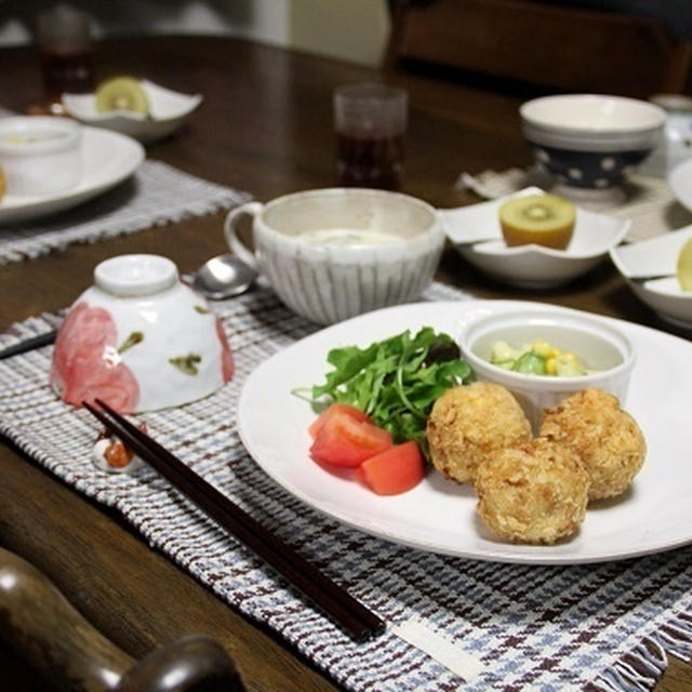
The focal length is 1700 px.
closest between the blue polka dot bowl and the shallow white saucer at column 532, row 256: The shallow white saucer.
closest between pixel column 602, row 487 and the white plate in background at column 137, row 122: Pixel column 602, row 487.
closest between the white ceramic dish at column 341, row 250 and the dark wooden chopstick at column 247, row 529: The dark wooden chopstick.
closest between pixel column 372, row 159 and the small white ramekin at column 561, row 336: The small white ramekin at column 561, row 336.
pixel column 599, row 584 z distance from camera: 88.1 centimeters.
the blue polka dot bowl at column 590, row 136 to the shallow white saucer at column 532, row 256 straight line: 21.7 centimeters.
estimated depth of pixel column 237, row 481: 96.6 centimeters.
